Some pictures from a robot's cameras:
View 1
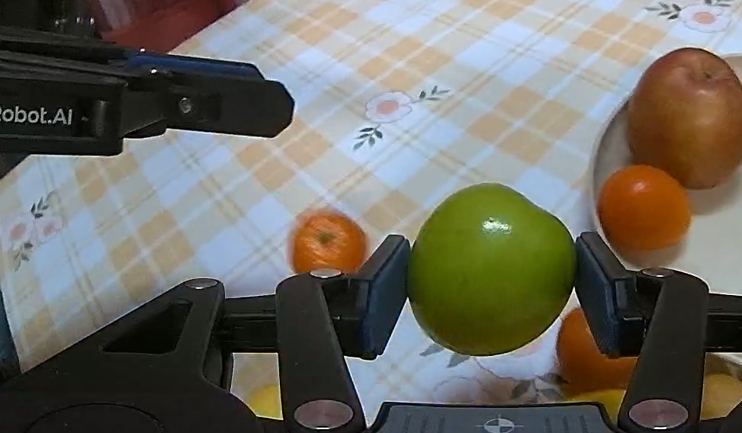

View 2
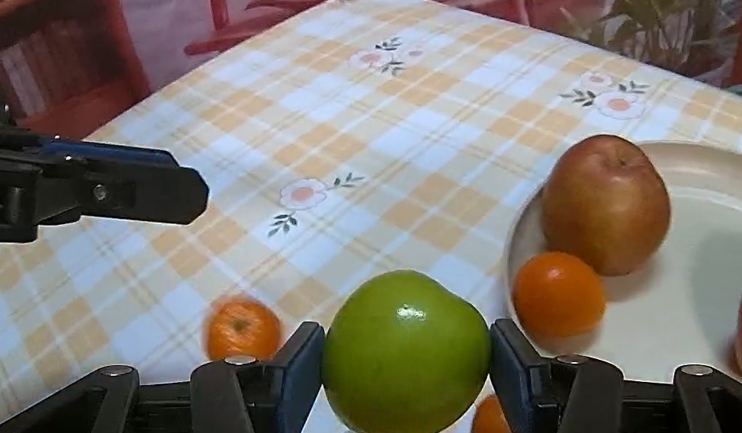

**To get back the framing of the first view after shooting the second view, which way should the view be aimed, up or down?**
Down.

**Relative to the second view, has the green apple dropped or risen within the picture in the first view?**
Risen.

